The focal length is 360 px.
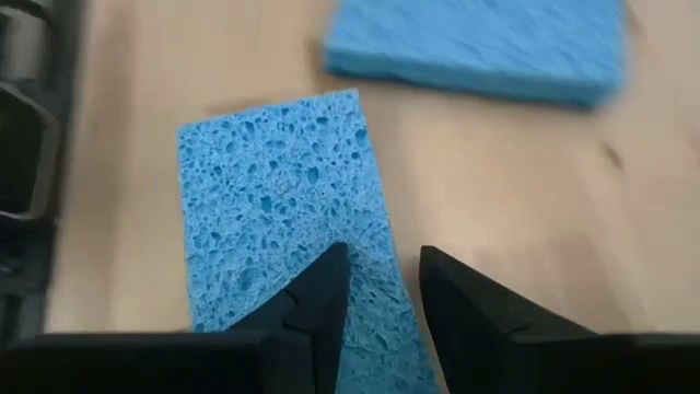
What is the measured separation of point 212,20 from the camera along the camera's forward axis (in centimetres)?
19.7

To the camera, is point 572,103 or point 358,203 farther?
point 572,103

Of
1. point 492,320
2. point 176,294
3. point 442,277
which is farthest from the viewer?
point 176,294

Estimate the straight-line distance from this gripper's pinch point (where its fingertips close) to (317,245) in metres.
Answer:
0.022

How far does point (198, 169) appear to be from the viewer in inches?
5.13

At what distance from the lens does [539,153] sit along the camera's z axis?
0.145 metres

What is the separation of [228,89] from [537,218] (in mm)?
153

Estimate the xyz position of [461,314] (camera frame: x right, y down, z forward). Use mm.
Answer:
(24, 24, 74)

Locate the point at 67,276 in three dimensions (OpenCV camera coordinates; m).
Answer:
(-0.118, 0.032, 0.147)

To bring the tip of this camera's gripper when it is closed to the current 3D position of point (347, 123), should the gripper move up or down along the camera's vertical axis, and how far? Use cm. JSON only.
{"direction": "up", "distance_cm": 4.7}

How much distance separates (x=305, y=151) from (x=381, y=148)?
4.0 cm

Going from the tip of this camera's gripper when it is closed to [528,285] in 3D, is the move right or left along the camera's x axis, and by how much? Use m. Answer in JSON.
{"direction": "right", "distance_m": 0.054}

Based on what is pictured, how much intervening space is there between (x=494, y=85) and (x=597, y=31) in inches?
1.75

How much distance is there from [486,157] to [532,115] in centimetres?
3.0

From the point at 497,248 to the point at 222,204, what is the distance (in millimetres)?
102

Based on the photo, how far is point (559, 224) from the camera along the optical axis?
13.3 centimetres

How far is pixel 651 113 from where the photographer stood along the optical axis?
0.146 m

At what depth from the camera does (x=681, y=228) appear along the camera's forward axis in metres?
0.128

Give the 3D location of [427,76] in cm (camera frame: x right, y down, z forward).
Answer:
(3.3, -5.3, 15.0)

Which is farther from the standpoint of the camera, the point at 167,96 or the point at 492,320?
the point at 167,96

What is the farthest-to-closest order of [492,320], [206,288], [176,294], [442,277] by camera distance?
[176,294] > [206,288] > [442,277] > [492,320]

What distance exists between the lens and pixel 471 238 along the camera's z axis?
0.134 meters

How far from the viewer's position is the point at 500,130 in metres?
0.151

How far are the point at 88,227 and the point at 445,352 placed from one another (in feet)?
0.516

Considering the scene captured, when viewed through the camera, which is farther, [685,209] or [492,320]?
[685,209]

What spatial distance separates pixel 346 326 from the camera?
106 mm

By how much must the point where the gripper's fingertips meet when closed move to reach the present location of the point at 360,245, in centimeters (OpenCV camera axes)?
(-0.7, -0.4, 0.5)
